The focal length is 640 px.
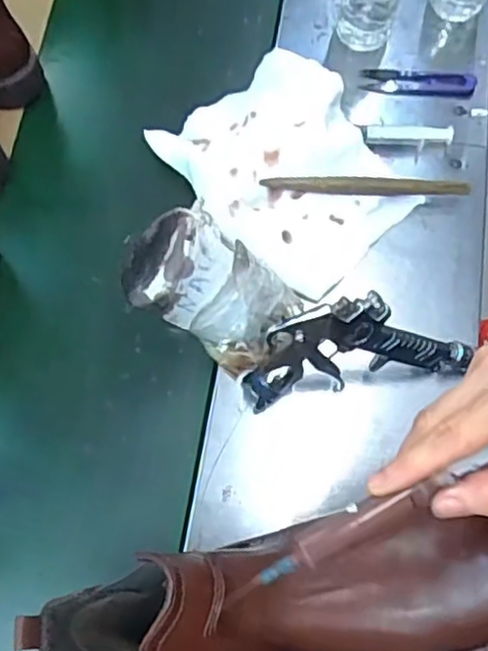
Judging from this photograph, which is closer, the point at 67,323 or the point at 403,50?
the point at 67,323

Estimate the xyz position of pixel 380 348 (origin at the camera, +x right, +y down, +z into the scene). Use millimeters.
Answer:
(113, 21, 533)

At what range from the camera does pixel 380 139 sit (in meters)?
0.663

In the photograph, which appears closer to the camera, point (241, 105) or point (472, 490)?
point (472, 490)

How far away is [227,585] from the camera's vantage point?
321mm

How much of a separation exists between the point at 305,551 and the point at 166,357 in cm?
32.3

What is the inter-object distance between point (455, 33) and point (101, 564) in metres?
0.673

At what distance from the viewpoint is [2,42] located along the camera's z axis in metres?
0.646

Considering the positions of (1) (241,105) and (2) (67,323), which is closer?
(2) (67,323)

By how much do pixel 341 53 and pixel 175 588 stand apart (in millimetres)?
618

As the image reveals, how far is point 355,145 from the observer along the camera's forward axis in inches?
25.17

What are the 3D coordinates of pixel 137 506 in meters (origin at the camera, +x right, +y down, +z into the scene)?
(-0.095, 0.162, 0.560)

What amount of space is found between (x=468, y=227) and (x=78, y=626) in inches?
19.31

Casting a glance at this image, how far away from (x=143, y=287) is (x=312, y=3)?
43.5cm

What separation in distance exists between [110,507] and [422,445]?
13.74 inches

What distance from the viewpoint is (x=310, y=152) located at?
0.626 m

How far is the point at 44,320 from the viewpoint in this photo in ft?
2.003

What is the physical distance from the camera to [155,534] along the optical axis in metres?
0.548

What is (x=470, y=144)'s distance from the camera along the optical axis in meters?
0.674

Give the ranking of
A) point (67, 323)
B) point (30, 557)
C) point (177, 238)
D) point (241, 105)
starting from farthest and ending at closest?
point (241, 105)
point (67, 323)
point (30, 557)
point (177, 238)

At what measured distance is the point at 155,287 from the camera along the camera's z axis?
0.471 m

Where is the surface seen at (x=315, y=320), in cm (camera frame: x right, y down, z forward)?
(5.4, -0.2, 49.5)

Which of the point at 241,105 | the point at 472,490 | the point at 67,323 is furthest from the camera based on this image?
the point at 241,105
